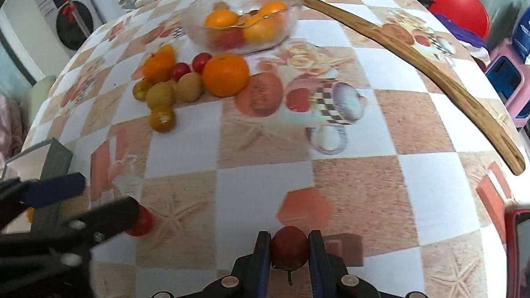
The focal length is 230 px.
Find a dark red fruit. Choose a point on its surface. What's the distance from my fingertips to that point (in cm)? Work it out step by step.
Where the fingertips would meet: at (289, 244), depth ≈ 12.9 cm
Dark red fruit: at (289, 250), depth ≈ 11.0 cm
Ahead = object depth - fingertip depth = 11.0 - 12.9 = -1.9 cm
Right of the fingertips ≈ 0.0 cm
Down from the fingertips ≈ -0.2 cm
Total distance = √(ahead² + right² + down²) = √((-1.9)² + 0.0² + (-0.2)²) = 1.9 cm
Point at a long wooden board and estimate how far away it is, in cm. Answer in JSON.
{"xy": [421, 60], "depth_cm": 18.2}
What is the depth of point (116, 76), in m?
0.21
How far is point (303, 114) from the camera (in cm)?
16.5
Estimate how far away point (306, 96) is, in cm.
17.2
